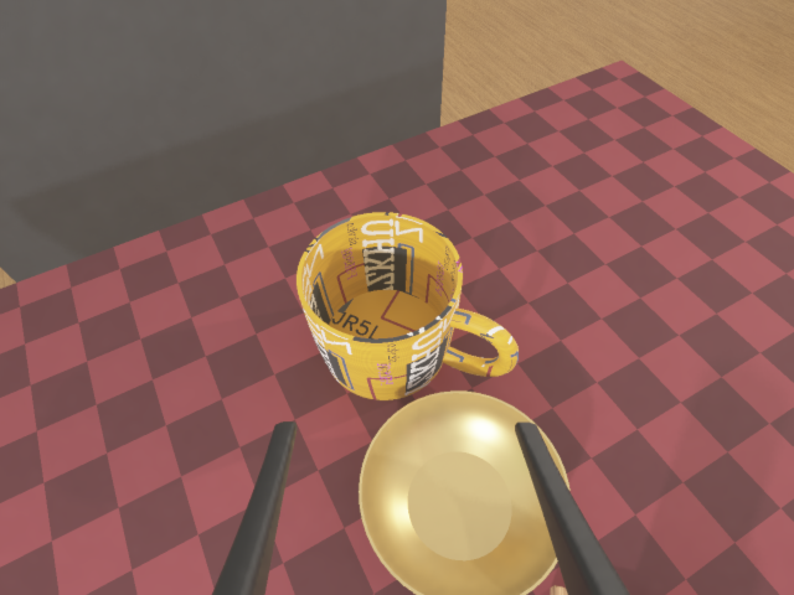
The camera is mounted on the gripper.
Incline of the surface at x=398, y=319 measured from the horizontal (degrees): 0
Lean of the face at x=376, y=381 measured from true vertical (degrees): 4
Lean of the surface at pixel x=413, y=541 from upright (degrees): 60
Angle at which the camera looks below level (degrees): 54
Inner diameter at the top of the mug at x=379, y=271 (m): 0.08
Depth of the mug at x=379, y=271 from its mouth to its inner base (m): 0.06
